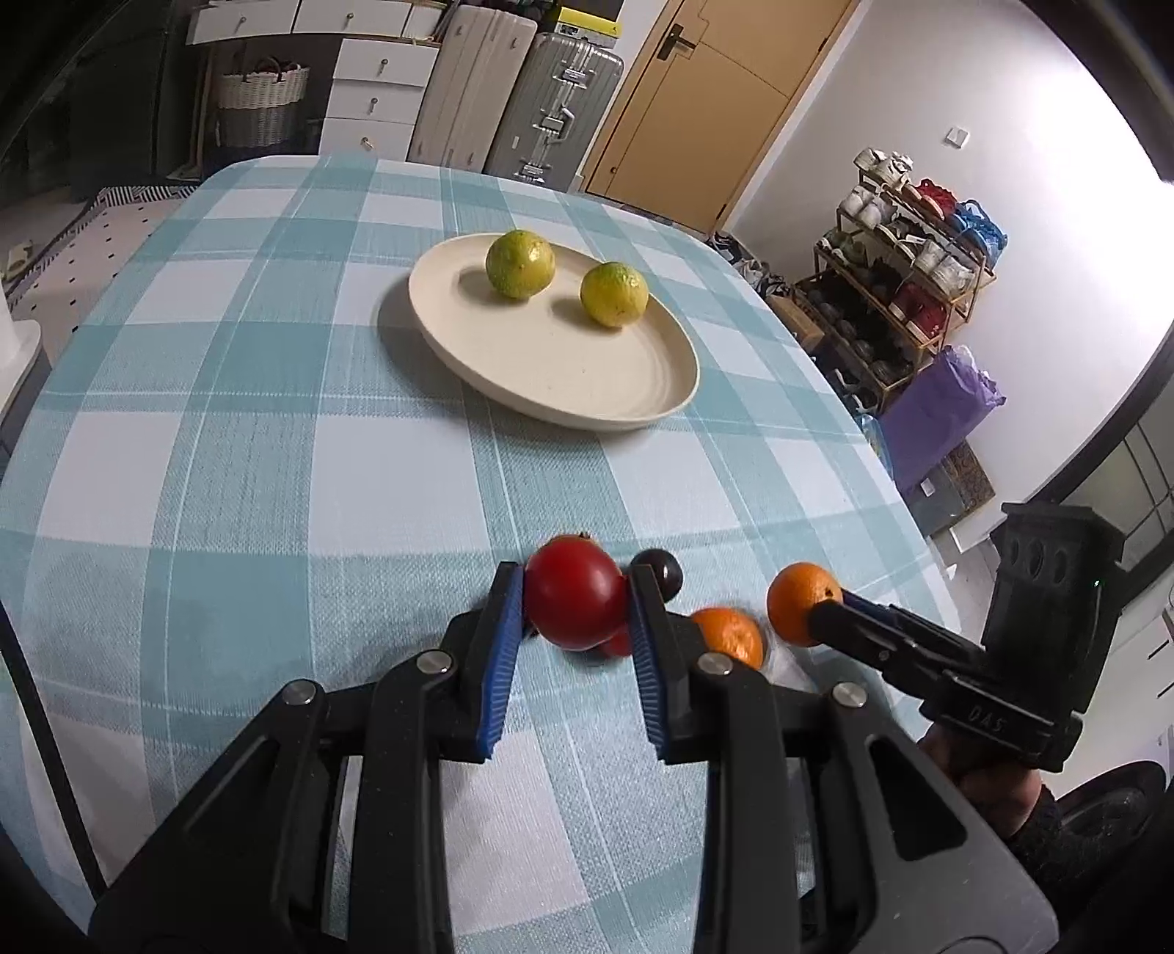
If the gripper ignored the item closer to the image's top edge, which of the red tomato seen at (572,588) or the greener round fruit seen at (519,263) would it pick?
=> the red tomato
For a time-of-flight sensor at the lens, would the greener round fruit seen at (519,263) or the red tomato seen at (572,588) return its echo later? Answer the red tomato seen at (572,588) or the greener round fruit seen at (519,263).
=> the greener round fruit
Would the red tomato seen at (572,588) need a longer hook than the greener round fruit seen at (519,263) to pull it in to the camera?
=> no
